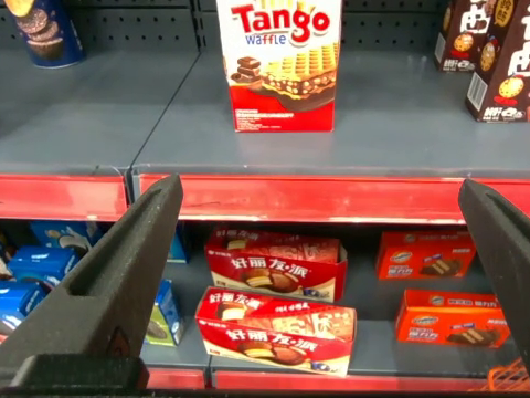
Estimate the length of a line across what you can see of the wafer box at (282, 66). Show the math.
Physical size: about 9.1 cm
Opposite edges: (224, 66), (338, 66)
Size in the image = 338 - 224 = 114 px
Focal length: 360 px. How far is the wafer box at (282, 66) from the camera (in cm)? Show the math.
Distance = focal length * physical size / size in the image = 360 * 9.1 / 114 = 28.7 cm
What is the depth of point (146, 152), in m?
0.299
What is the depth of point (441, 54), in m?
0.418
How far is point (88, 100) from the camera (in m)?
0.379
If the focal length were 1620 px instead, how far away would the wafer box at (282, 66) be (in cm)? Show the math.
Distance = focal length * physical size / size in the image = 1620 * 9.1 / 114 = 129.3 cm
